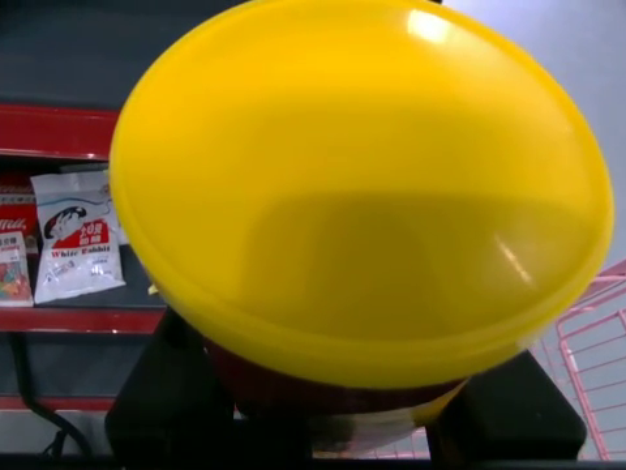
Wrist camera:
Question: Report the depth value at the spot at column 101, row 240.
Answer: The picture puts the spot at column 101, row 240 at a depth of 672 millimetres.

Question: For this image, is the camera closer to the spot at column 68, row 367 or not, when compared with the spot at column 63, row 192? Yes or no?
Answer: no

Question: Range to the spot at column 167, row 31?
Answer: The range from the camera to the spot at column 167, row 31 is 398 millimetres.

Question: What is the distance between the camera and the spot at column 54, row 213?
Answer: By my estimate, the spot at column 54, row 213 is 673 millimetres from the camera.

Question: Is distance camera to the spot at column 119, row 306 smaller than 280 millimetres? Yes or no?
Answer: no

